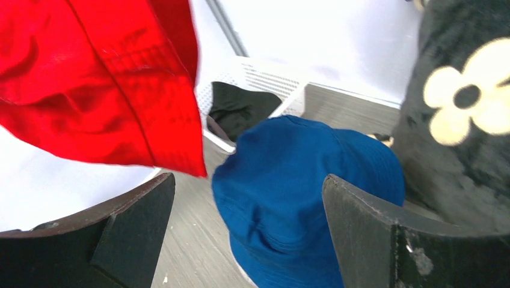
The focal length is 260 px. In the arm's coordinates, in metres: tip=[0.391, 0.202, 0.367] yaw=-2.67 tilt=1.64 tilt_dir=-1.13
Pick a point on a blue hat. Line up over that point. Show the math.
Blue hat: at (293, 150)
Going straight down, the gripper lands at: (309, 263)
Offset right in the picture ≈ 0.014 m, after correcting for the viewing angle (in raw pixels, the point is left of the landing spot)
Offset up in the picture ≈ 0.088 m
Picture right, in the arm's axes = (cos(yaw), sin(yaw)) = (cos(-2.67), sin(-2.67)) = (-0.891, -0.454)
Picture up, in the arm's axes = (-sin(yaw), cos(yaw)) = (0.454, -0.891)
Move = offset right · picture right + offset up · picture up = 0.014 · (-0.891, -0.454) + 0.088 · (0.454, -0.891) = (0.027, -0.085) m
New position = tip + move = (0.391, 0.202) + (0.027, -0.085) = (0.418, 0.117) m
Length of the move = √(0.027² + (-0.085)²) = 0.089 m
Already lined up (within 0.02 m)? 0.089 ≥ 0.02, so no
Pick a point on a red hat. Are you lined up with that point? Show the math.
Red hat: at (100, 56)
Going straight down, the gripper lands at: (309, 263)
Offset right in the picture ≈ -0.065 m
Offset up in the picture ≈ 0.061 m
Picture right, in the arm's axes = (cos(yaw), sin(yaw)) = (cos(-2.67), sin(-2.67)) = (-0.891, -0.454)
Picture up, in the arm's axes = (-sin(yaw), cos(yaw)) = (0.454, -0.891)
Move = offset right · picture right + offset up · picture up = -0.065 · (-0.891, -0.454) + 0.061 · (0.454, -0.891) = (0.086, -0.025) m
New position = tip + move = (0.391, 0.202) + (0.086, -0.025) = (0.477, 0.177) m
Length of the move = √(0.086² + (-0.025)²) = 0.090 m
Lined up (within 0.02 m)? 0.090 ≥ 0.02, so no
